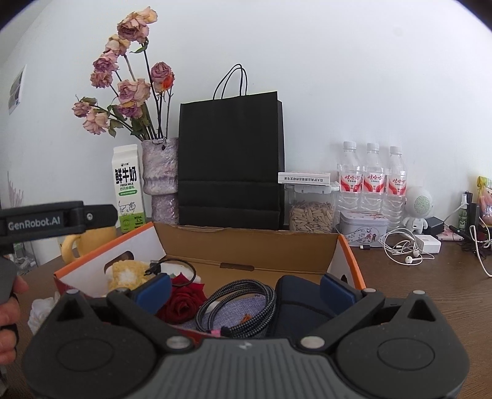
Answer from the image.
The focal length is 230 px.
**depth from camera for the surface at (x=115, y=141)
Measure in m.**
~0.697 m

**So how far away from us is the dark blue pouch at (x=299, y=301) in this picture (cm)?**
~21.6 cm

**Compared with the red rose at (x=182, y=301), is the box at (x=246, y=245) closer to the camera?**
no

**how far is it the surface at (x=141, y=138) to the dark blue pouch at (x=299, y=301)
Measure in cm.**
~56.7 cm

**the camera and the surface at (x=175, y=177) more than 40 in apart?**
no

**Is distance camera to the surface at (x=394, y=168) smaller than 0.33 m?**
no

